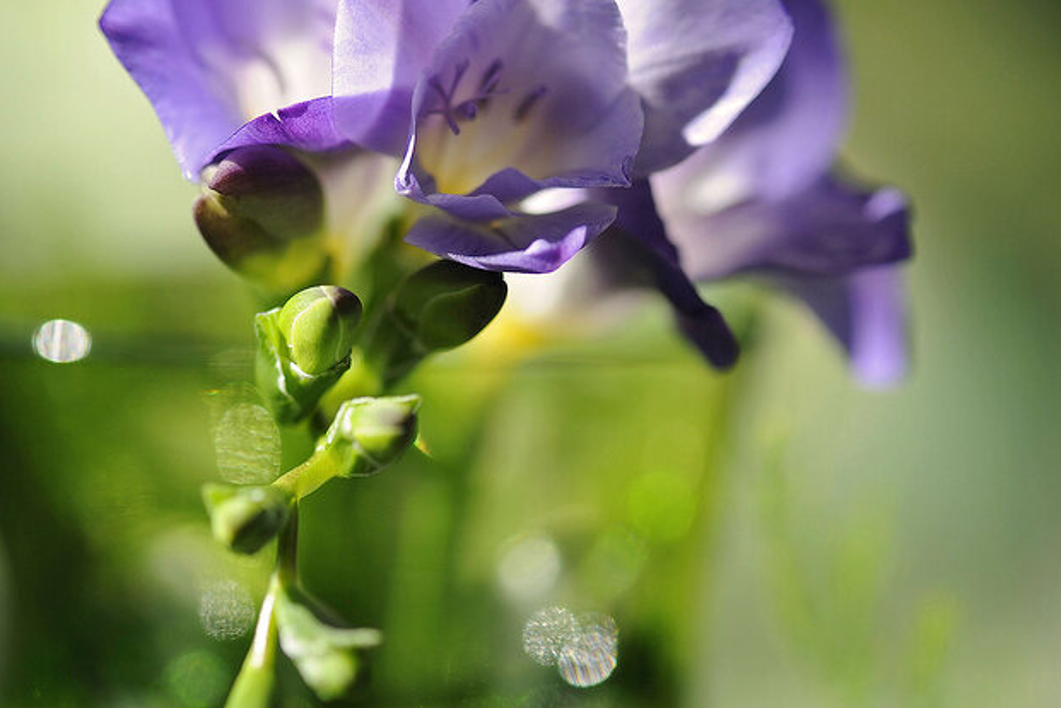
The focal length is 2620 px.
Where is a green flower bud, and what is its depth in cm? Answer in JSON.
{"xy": [436, 315], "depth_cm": 20.9}
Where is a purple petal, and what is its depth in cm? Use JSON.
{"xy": [808, 67], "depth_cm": 24.7}
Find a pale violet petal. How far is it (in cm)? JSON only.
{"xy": [525, 93], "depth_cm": 21.1}
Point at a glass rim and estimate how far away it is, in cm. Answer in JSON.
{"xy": [209, 351], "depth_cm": 26.3}
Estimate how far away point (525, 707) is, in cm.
27.7
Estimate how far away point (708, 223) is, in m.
0.241
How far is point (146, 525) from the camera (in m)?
0.277
